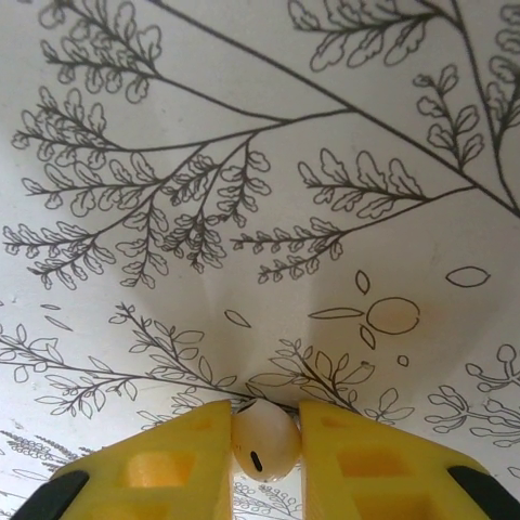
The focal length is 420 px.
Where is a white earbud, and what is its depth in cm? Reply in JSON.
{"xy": [265, 438], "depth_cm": 8.4}
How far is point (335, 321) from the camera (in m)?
0.076
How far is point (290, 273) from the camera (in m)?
0.071
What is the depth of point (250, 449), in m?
0.084
